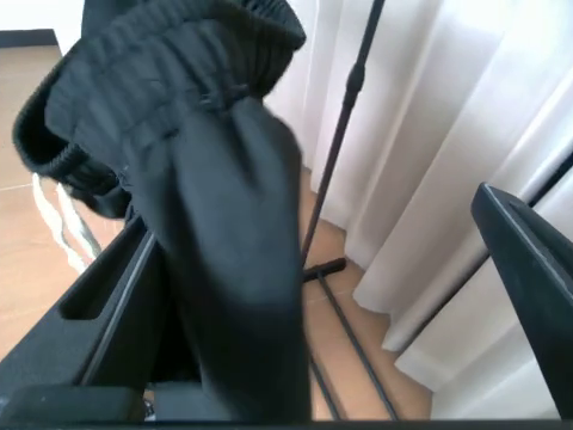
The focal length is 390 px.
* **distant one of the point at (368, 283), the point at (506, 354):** The point at (368, 283)
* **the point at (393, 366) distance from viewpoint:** 1.2 meters
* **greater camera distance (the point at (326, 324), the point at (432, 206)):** The point at (326, 324)
